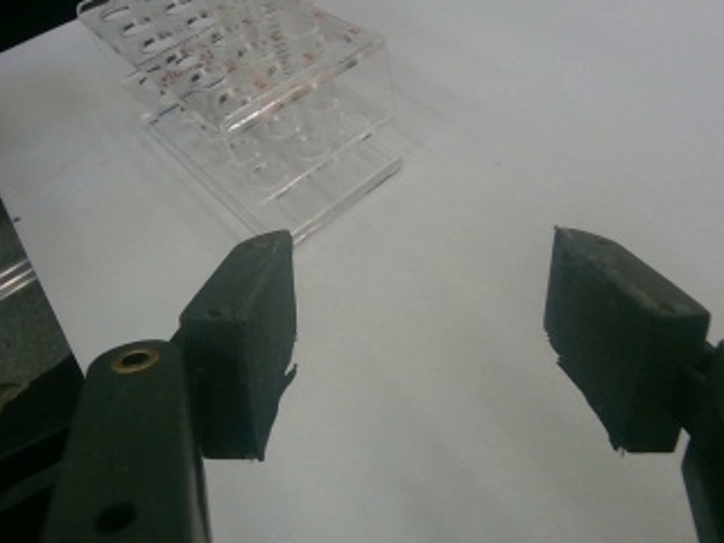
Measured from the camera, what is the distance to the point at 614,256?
0.086 metres

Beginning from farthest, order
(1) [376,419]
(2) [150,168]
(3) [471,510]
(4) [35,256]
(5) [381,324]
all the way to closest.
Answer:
(2) [150,168] > (4) [35,256] > (5) [381,324] > (1) [376,419] > (3) [471,510]

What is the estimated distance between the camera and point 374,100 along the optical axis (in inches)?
11.52

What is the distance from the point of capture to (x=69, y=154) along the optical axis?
0.311 m

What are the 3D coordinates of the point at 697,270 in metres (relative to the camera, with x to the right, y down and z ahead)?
(0.137, 0.000, 0.193)

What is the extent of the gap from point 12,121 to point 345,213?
260mm

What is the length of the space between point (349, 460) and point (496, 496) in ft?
0.169

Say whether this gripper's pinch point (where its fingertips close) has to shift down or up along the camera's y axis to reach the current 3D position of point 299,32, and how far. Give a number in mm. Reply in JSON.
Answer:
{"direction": "up", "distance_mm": 109}

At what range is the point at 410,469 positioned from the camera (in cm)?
16.9

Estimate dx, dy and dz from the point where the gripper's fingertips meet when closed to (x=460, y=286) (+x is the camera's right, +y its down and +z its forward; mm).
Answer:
(28, 0, 98)

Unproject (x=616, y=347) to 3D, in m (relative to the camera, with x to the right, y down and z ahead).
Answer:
(0.042, 0.012, 0.078)

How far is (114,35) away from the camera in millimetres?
244

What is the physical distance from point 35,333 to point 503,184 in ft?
3.748

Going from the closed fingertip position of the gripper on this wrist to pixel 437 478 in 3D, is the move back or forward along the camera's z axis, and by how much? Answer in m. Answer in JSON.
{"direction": "forward", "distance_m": 0.054}

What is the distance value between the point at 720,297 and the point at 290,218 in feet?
0.621

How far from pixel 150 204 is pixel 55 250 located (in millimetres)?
52

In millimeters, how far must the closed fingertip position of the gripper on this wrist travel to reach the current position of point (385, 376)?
87

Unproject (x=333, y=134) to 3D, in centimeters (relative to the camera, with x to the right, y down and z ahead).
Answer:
(-1.3, -6.4, 23.2)

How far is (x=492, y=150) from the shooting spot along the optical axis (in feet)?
0.833

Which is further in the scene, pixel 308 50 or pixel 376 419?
pixel 308 50

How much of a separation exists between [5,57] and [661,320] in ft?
1.621

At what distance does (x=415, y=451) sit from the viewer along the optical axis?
0.173 m

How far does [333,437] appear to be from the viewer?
7.12 inches

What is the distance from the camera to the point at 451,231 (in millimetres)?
227

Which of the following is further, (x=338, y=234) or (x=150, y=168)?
(x=150, y=168)

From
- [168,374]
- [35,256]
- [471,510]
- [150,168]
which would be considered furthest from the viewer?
[150,168]

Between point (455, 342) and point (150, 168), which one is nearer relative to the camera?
point (455, 342)
